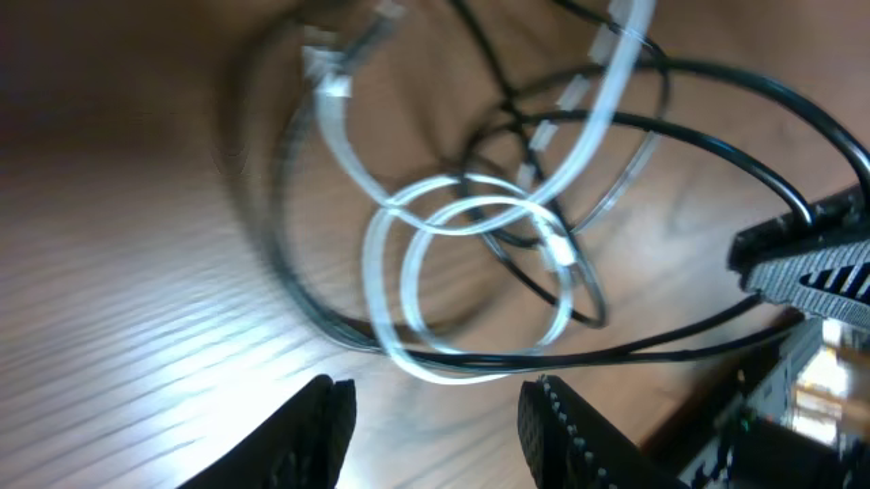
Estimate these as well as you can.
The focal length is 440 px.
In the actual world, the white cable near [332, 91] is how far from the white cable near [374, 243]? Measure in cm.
Straight-line distance, the white cable near [332, 91] to the white cable near [374, 243]: 6.6 centimetres.

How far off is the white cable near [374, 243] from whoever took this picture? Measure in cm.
From the look of it, the white cable near [374, 243] is 19.6 centimetres from the camera.

